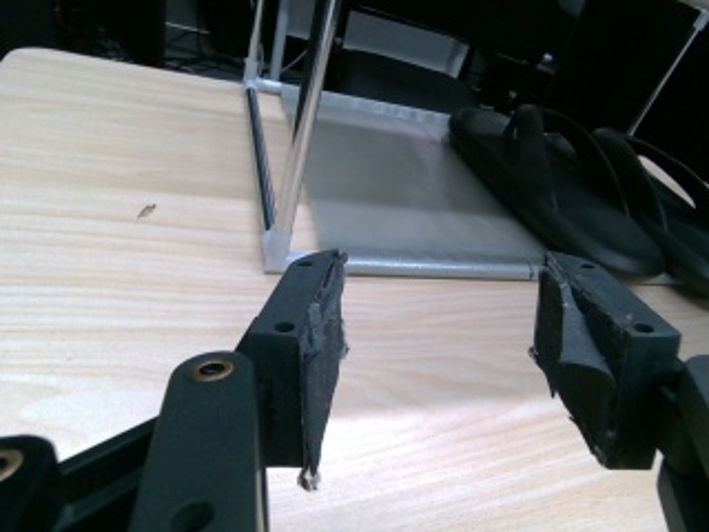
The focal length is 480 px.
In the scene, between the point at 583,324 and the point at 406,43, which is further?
the point at 406,43

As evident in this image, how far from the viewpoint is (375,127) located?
17.86 inches

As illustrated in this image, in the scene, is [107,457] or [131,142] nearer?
[107,457]

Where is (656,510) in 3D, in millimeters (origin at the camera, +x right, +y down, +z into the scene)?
(141, 114, 210)

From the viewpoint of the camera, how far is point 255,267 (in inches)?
10.88

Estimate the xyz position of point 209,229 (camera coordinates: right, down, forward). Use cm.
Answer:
(-8.4, -2.2, 29.2)

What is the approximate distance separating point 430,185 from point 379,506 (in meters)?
0.267

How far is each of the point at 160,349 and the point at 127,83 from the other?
280 millimetres

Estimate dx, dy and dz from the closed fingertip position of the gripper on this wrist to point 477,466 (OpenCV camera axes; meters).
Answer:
(0.035, 0.082, 0.097)

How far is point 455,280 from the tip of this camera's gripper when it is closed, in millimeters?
202

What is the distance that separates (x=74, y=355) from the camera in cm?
21.0

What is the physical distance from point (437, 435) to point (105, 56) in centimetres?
193.7

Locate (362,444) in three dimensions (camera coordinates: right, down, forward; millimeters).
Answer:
(4, 76, 206)

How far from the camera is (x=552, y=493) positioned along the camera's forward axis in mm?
206

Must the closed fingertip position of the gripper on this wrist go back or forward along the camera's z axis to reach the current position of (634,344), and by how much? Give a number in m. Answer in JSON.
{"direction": "back", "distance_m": 0.043}

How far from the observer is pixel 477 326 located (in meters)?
0.280

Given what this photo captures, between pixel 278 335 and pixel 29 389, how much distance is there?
169 millimetres

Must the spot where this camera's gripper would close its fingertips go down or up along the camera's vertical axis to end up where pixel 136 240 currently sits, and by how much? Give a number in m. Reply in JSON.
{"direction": "up", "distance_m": 0.021}

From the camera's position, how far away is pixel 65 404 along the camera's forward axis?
194mm

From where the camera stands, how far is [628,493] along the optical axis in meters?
0.215

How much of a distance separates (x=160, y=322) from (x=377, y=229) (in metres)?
0.148

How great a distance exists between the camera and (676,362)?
69 millimetres

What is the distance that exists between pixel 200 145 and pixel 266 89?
121mm

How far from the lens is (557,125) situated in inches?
17.87

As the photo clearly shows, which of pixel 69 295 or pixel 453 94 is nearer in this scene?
pixel 69 295

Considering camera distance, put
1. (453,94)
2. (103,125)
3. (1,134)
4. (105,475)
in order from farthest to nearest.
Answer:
(453,94), (103,125), (1,134), (105,475)

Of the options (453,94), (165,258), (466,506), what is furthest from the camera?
(453,94)
